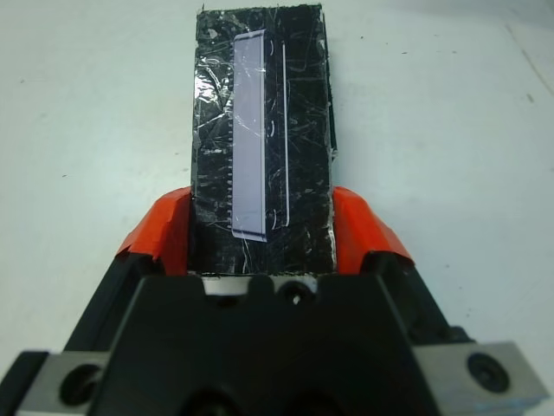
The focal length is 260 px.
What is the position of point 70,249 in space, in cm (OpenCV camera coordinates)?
(-10.0, 1.6, 13.7)

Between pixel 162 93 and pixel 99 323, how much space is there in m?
0.158

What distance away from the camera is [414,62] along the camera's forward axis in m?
0.179

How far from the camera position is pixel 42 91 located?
17.2cm

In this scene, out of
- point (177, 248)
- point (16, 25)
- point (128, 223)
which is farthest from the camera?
point (16, 25)

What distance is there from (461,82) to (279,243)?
0.578 ft

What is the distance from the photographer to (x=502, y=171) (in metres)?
0.148

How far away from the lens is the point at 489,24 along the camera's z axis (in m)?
0.198

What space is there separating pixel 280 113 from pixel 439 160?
0.331ft

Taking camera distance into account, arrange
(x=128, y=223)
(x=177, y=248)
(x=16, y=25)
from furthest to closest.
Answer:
1. (x=16, y=25)
2. (x=128, y=223)
3. (x=177, y=248)

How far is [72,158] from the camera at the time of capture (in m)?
0.156

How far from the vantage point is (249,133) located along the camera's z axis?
11.8 centimetres

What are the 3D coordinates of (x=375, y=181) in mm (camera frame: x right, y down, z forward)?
(64, -20, 146)

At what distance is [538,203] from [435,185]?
58mm

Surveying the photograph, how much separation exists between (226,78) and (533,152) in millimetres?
186

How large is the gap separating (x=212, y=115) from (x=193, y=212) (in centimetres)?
4.6

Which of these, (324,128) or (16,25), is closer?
(324,128)

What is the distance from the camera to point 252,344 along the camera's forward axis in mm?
47

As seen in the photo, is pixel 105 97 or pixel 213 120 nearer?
pixel 213 120

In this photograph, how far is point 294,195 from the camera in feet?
0.364

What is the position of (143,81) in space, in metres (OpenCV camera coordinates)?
(-0.079, -0.093, 0.176)

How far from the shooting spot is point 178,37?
0.622 feet
